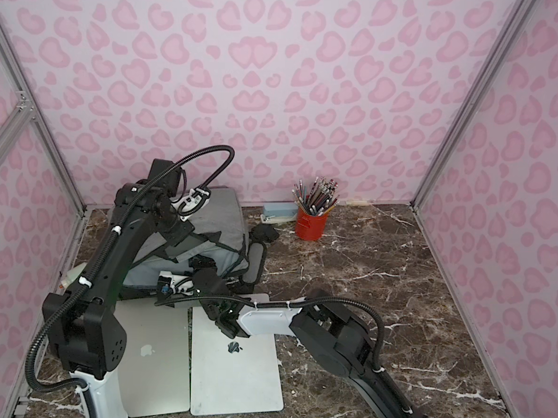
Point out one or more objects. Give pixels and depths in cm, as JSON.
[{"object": "bundle of coloured pencils", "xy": [322, 196], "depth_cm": 104.2}, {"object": "red pencil cup", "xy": [307, 226], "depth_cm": 108.3}]
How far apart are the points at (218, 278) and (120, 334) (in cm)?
28.1
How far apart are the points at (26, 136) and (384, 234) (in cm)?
111.6
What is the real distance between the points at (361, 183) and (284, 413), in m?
0.782
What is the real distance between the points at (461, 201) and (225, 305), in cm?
79.4
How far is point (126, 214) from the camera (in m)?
0.581
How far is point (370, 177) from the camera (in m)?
1.191
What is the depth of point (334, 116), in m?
1.026
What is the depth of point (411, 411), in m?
0.616
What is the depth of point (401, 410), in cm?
62.6
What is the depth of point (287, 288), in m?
1.025
